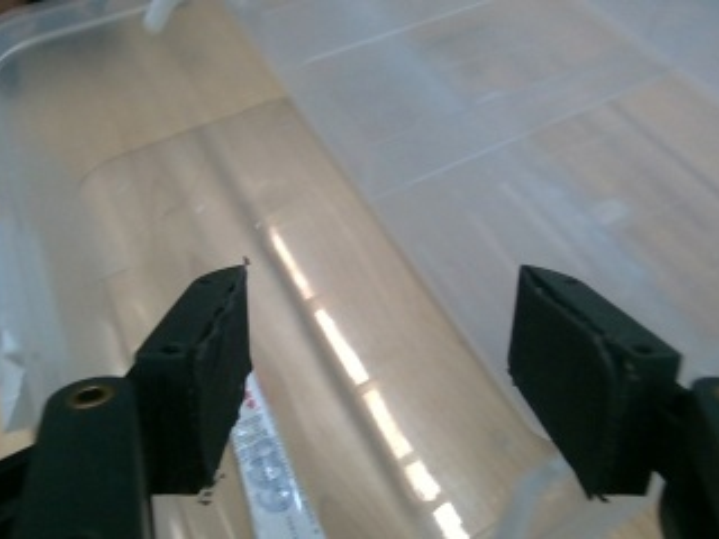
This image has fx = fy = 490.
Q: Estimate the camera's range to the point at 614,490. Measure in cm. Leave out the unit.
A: 7.4
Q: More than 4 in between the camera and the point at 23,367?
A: Yes.
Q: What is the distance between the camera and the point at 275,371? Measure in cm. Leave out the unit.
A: 25.4
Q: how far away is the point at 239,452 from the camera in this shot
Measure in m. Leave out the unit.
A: 0.232
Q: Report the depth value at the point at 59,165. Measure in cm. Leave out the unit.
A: 31.8
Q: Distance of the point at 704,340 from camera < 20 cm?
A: No.
